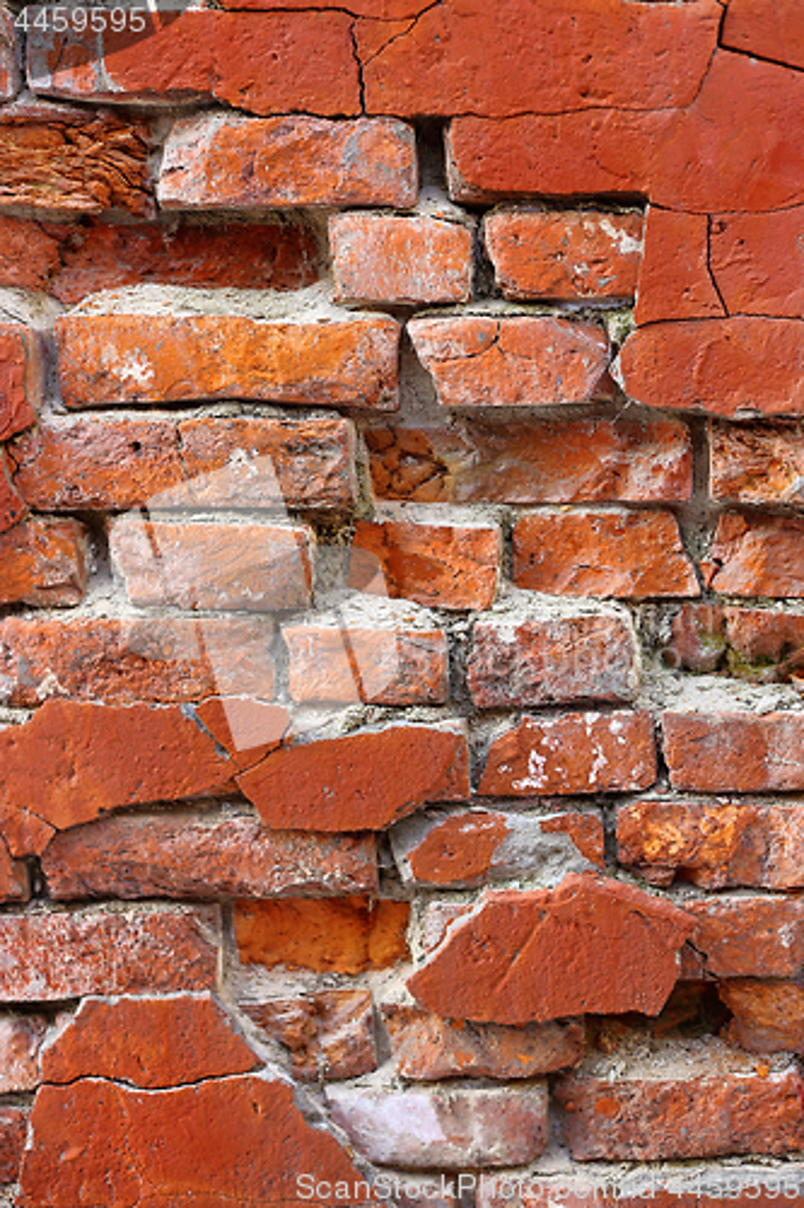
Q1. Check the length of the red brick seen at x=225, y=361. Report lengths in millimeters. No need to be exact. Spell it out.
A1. two hundred fifty millimetres

